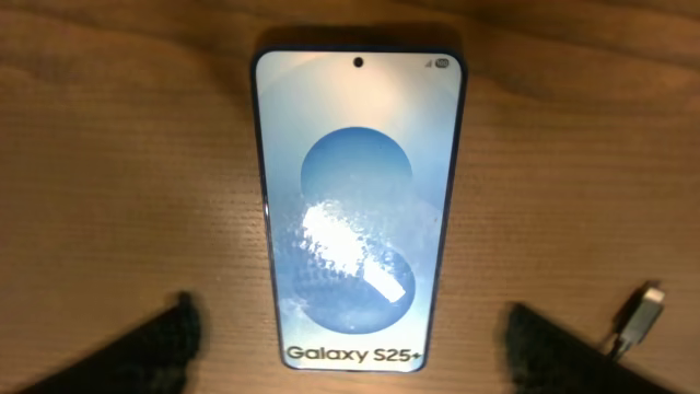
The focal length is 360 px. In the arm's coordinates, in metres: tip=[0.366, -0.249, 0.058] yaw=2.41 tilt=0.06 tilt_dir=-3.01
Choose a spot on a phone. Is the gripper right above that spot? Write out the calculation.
Phone: pixel (358, 105)
Spot straight below the gripper: (344, 221)
Error right in the picture ~ 0.005 m
Error up in the picture ~ 0.047 m
Picture right, in the arm's axes = (cos(yaw), sin(yaw)) = (cos(2.41), sin(2.41)) = (-0.744, 0.668)
Picture up, in the arm's axes = (-sin(yaw), cos(yaw)) = (-0.668, -0.744)
Move = error right * picture right + error up * picture up = 0.005 * (-0.744, 0.668) + 0.047 * (-0.668, -0.744) = (-0.035, -0.032) m
New position = tip + move = (0.366, -0.249) + (-0.035, -0.032) = (0.331, -0.281) m
Distance to move = sqrt((-0.035)**2 + (-0.032)**2) = 0.047 m
Lined up (within 0.02 m)? 0.047 >= 0.02, so no
